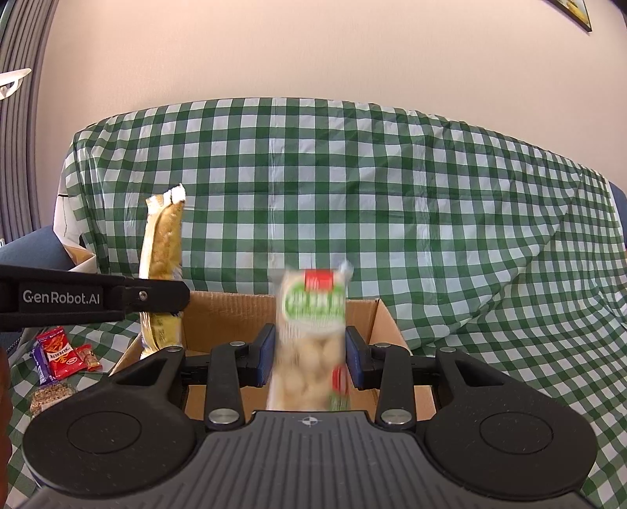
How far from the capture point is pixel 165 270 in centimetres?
16.1

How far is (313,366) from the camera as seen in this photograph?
0.389 ft

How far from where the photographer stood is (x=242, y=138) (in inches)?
21.93

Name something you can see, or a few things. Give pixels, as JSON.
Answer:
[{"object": "red packet", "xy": [58, 350]}, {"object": "grey curtain", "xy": [19, 138]}]

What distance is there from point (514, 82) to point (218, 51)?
90.2 centimetres

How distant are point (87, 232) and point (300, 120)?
52.8 centimetres

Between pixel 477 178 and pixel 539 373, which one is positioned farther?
pixel 477 178

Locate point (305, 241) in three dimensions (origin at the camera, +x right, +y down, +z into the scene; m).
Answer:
(-0.010, -0.045, 0.586)

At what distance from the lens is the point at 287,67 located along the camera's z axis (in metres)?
0.635

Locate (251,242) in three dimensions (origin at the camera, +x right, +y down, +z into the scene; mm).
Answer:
(-115, -42, 570)

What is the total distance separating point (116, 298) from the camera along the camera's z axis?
0.093 m

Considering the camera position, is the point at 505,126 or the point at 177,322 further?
the point at 505,126

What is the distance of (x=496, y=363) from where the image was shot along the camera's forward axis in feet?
1.412

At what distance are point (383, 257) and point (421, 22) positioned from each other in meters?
0.708

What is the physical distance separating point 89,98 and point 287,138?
0.706 meters

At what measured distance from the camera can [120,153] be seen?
1.714 ft

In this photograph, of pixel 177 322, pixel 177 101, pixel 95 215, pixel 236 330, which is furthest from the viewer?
pixel 177 101

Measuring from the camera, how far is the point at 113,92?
61.9cm
